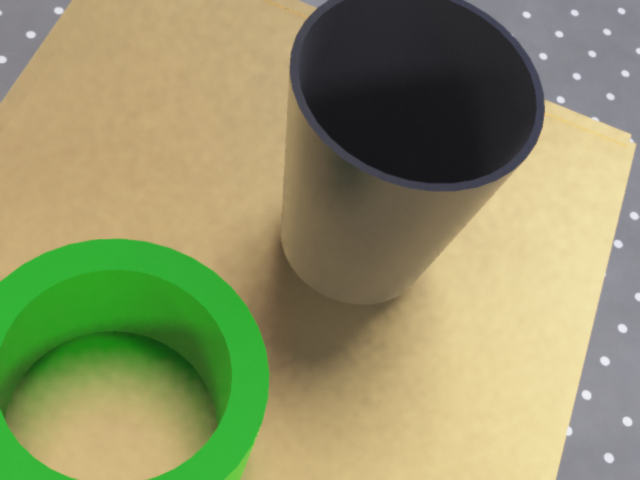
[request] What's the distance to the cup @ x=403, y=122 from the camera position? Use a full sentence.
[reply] The z-distance from the camera to the cup @ x=403, y=122 is 44.2 centimeters.
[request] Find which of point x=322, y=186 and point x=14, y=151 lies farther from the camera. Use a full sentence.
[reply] Ranking point x=322, y=186 and point x=14, y=151 by depth, the farther comes out as point x=14, y=151.
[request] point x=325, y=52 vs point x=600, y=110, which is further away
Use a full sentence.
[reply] For point x=325, y=52 versus point x=600, y=110, the deeper object is point x=600, y=110.
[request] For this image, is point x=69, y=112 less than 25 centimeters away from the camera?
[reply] no
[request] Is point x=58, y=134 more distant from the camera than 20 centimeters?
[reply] yes
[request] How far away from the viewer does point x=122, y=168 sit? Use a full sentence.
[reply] The camera is separated from point x=122, y=168 by 45.6 centimeters.
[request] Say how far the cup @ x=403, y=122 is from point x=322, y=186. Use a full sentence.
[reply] Taking depth into account, the cup @ x=403, y=122 and point x=322, y=186 are 8.2 centimeters apart.
